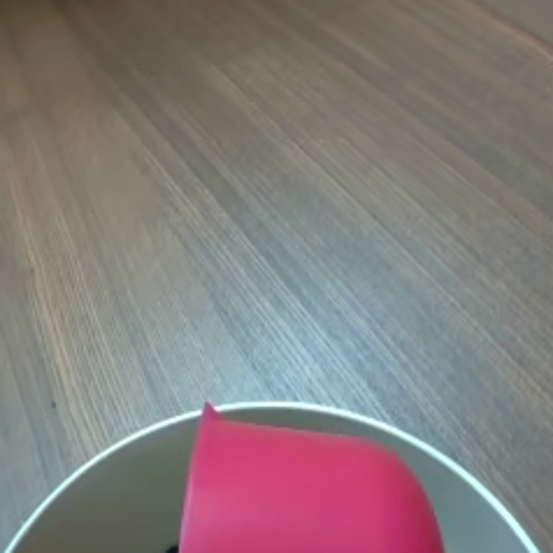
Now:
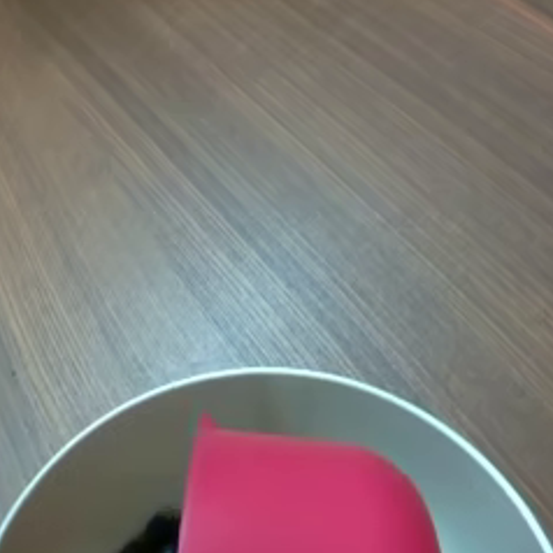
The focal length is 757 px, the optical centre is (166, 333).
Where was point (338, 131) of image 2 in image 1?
[390, 189]
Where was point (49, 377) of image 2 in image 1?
[88, 410]
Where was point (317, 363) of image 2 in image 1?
[349, 410]
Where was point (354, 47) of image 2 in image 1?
[412, 110]
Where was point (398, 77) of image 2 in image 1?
[454, 140]
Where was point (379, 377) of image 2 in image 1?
[415, 431]
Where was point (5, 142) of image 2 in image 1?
[68, 187]
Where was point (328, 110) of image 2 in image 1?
[383, 169]
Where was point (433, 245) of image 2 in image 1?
[479, 303]
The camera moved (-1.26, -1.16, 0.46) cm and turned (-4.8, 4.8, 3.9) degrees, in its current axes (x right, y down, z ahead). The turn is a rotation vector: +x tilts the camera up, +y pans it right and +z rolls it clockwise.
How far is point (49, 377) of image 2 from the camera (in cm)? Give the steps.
In image 1: (88, 410)
Lens distortion: small
Without the rotation = (88, 410) rotated by (4.8, -4.8, -3.9) degrees = (27, 354)
Shift in y = 354 - 377 = -23 px
Pixels from centre = 354 - 333 = 21 px
Depth = (focal length · move down - pixels from centre · move ahead) / shift = (757 · (-1.16) - 21 · 0.46) / (-23) = (-878.12 - 9.66) / (-23) = -887.78 / (-23) = 38.6 cm
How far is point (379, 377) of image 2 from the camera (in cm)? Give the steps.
In image 1: (415, 431)
Lens distortion: small
Without the rotation = (415, 431) rotated by (4.8, -4.8, -3.9) degrees = (349, 351)
Shift in x = 349 - 379 = -30 px
Pixels from centre = 349 - 166 = 183 px
Depth = (focal length · move right - pixels from centre · move ahead) / shift = (757 · (-1.26) - 183 · 0.46) / (-30) = (-953.82 - 84.18) / (-30) = -1038 / (-30) = 34.6 cm
